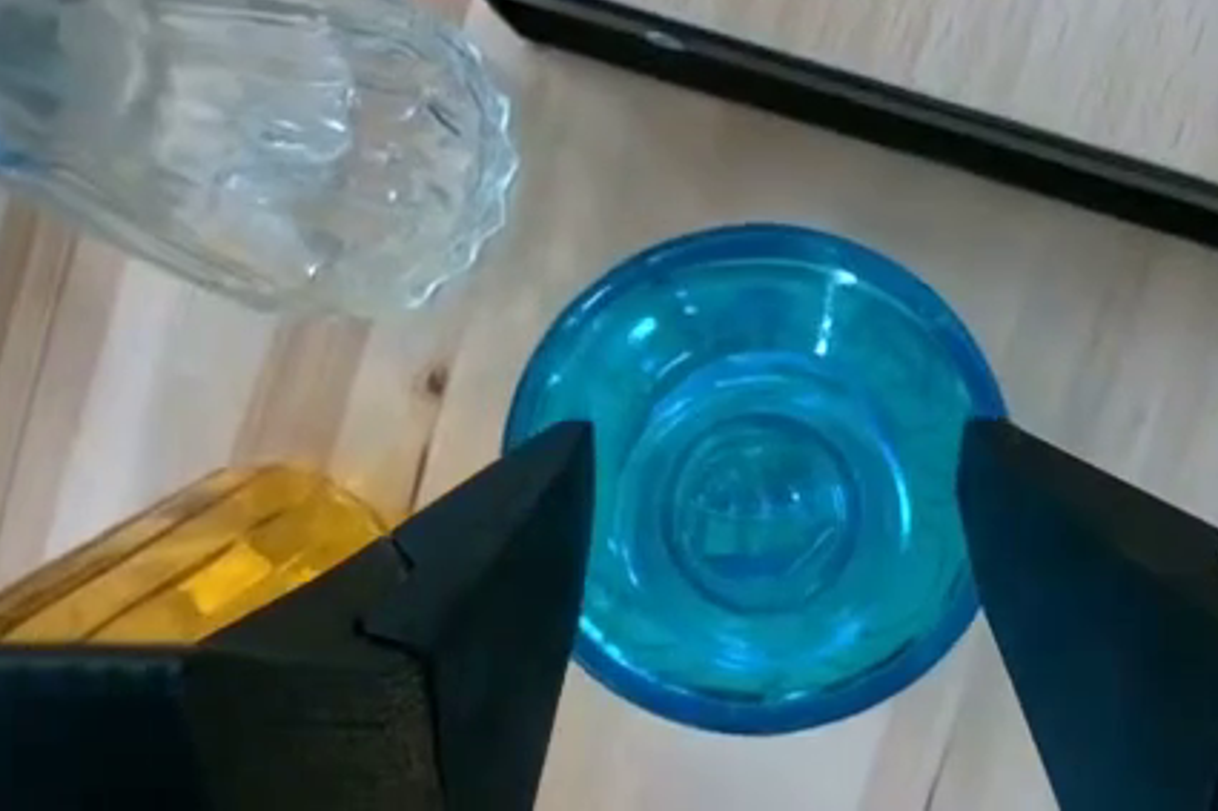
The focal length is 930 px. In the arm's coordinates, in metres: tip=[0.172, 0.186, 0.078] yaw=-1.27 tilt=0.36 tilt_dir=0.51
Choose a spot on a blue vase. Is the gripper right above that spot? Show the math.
Blue vase: at (758, 468)
Spot straight below the gripper: (790, 446)
Offset right in the image ≈ -0.004 m
Offset up in the image ≈ -0.003 m
Image right, in the arm's axes = (cos(yaw), sin(yaw)) = (cos(-1.27), sin(-1.27)) = (0.296, -0.955)
Image up, in the arm's axes = (-sin(yaw), cos(yaw)) = (0.955, 0.296)
Move = offset right · image right + offset up · image up = -0.004 · (0.296, -0.955) + (-0.003) · (0.955, 0.296) = (-0.004, 0.003) m
New position = tip + move = (0.172, 0.186) + (-0.004, 0.003) = (0.168, 0.189) m
Distance to move = √((-0.004)² + 0.003²) = 0.005 m
Lined up (within 0.02 m)? 0.005 < 0.02, so yes
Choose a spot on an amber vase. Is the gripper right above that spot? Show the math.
Amber vase: at (173, 557)
Spot straight below the gripper: (790, 446)
Offset right in the image ≈ -0.102 m
Offset up in the image ≈ -0.023 m
Image right, in the arm's axes = (cos(yaw), sin(yaw)) = (cos(-1.27), sin(-1.27)) = (0.296, -0.955)
Image up, in the arm's axes = (-sin(yaw), cos(yaw)) = (0.955, 0.296)
Move = offset right · image right + offset up · image up = -0.102 · (0.296, -0.955) + (-0.023) · (0.955, 0.296) = (-0.052, 0.091) m
New position = tip + move = (0.172, 0.186) + (-0.052, 0.091) = (0.120, 0.277) m
Distance to move = √((-0.052)² + 0.091²) = 0.105 m
Lined up (within 0.02 m)? 0.105 ≥ 0.02, so no
